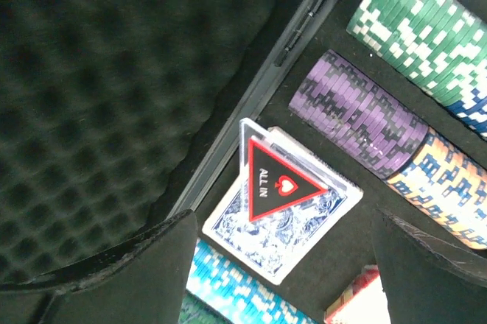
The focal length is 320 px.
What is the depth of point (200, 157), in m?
0.200
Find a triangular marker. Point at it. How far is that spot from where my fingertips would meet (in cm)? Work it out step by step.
Where the fingertips would meet: at (283, 215), depth: about 14.9 cm
Triangular marker: at (281, 187), depth: about 18.6 cm
Ahead = object depth - fingertip depth = 18.6 - 14.9 = 3.7 cm
Right of the fingertips: about -0.1 cm
Down from the fingertips: about -1.2 cm
Total distance = sqrt(ahead^2 + right^2 + down^2) = sqrt(3.7^2 + (-0.1)^2 + (-1.2)^2) = 3.9 cm
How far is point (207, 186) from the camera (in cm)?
21.0
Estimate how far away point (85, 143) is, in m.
0.178
